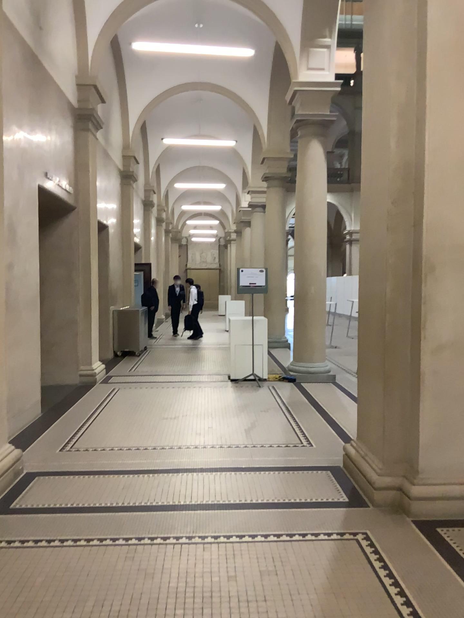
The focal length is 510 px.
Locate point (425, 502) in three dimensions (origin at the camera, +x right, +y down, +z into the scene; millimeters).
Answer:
(1298, 1337, 3430)

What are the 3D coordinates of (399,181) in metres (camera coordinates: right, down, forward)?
(1.18, -0.85, 3.62)

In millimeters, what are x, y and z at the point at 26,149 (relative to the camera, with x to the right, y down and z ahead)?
(-1730, -1292, 4344)

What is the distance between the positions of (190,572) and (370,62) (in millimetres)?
3545

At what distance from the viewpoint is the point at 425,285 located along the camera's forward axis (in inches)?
137

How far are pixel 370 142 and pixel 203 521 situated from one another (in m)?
2.85

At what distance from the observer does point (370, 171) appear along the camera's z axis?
12.1 ft

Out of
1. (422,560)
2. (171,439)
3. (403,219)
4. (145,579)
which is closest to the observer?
(145,579)

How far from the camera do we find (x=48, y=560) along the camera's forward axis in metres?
2.88

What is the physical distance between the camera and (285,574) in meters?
2.75

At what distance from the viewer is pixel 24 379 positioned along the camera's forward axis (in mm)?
4500

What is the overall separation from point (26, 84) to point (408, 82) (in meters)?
3.11

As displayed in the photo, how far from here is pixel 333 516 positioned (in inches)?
135

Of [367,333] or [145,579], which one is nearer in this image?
[145,579]

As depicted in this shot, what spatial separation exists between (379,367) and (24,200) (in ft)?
10.4

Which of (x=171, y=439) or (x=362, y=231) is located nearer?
(x=362, y=231)

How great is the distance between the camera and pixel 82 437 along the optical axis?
196 inches

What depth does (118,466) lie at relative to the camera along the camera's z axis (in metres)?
4.31

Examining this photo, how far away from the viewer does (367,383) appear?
147 inches

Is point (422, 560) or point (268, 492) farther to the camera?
point (268, 492)

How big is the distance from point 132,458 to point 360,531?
2083mm

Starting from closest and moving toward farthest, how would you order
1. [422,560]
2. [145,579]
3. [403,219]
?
[145,579] → [422,560] → [403,219]

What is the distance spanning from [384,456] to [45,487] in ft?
8.26
